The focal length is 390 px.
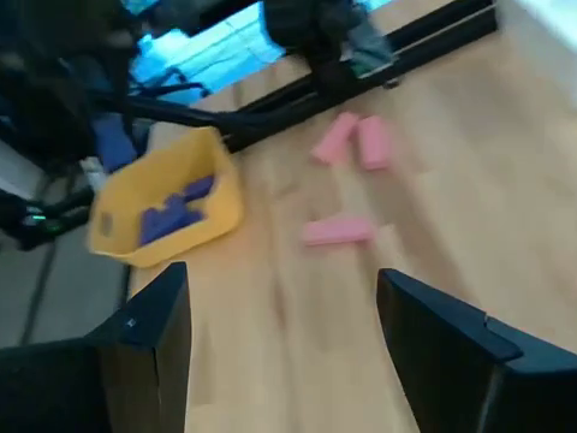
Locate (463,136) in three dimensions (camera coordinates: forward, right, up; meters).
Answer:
(0.444, 0.196, 0.090)

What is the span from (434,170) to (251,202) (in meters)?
0.235

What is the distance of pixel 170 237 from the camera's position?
1.609 ft

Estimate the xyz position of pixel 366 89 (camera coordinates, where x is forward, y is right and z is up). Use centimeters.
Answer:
(55.2, 10.8, 17.8)

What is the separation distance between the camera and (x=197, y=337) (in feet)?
1.477

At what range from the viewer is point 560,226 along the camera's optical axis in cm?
34.8

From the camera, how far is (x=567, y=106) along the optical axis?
40.8cm

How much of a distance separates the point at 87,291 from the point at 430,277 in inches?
80.08

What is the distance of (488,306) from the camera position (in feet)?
1.111

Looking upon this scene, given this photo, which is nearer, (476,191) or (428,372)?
(428,372)

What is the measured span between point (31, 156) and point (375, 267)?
3.173 m

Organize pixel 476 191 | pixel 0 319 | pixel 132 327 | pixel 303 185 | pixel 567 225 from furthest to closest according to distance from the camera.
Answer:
1. pixel 0 319
2. pixel 303 185
3. pixel 476 191
4. pixel 567 225
5. pixel 132 327

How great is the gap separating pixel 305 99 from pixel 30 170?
9.750ft

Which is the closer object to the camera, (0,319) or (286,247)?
(286,247)

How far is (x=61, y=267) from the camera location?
222.0 cm

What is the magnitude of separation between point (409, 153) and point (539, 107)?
0.138 m

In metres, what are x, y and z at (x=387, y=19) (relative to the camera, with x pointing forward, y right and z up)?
(0.620, 0.156, 0.310)

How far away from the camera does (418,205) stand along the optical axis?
0.421 meters

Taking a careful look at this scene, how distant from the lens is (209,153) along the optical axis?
557 millimetres

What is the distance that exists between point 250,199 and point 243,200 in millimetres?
11

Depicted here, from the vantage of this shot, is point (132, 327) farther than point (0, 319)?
No

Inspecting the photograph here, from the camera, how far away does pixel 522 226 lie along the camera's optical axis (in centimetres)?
36.2

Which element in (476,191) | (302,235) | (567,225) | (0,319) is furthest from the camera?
(0,319)
